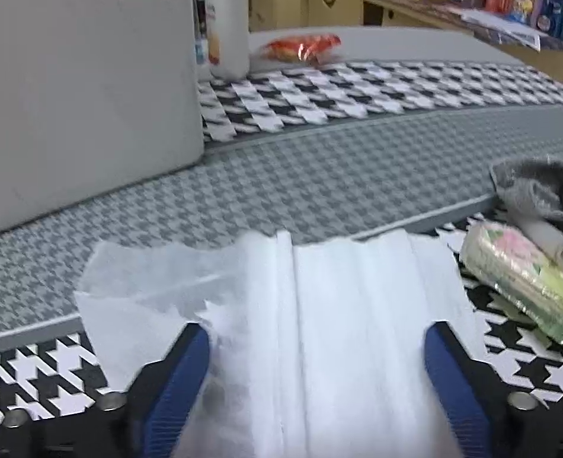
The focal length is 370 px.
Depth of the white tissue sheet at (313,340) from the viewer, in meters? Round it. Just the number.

0.14

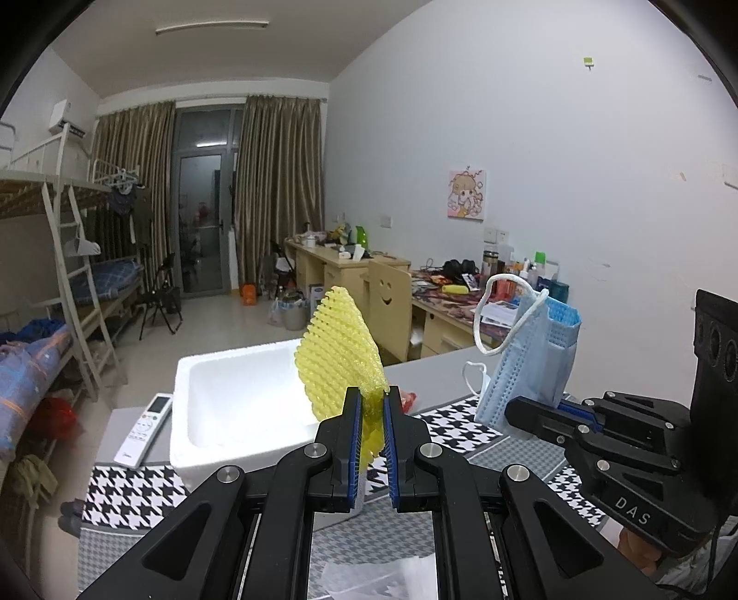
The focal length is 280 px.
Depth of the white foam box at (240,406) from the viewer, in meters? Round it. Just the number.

0.33

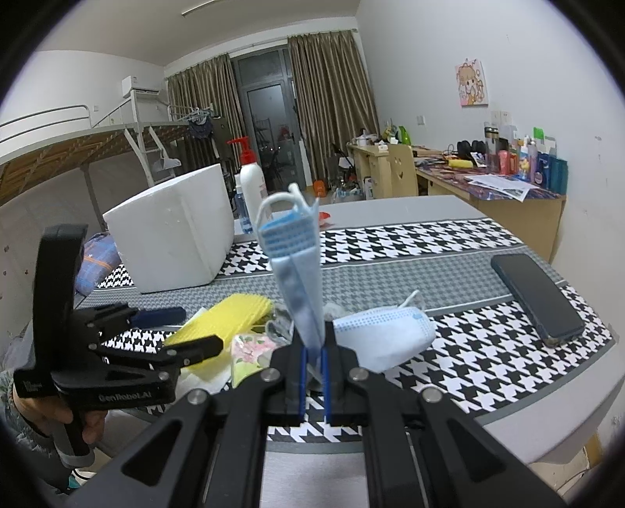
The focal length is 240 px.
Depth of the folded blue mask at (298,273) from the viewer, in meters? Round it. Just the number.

0.09

